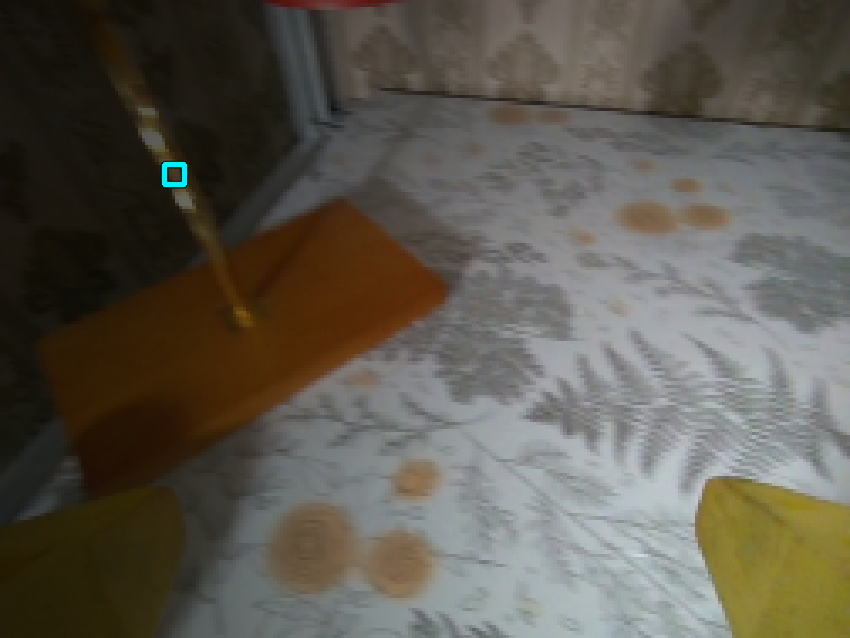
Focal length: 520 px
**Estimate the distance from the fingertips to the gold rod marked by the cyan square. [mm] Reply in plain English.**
Measured from the fingertips, the gold rod marked by the cyan square is 218 millimeters away.

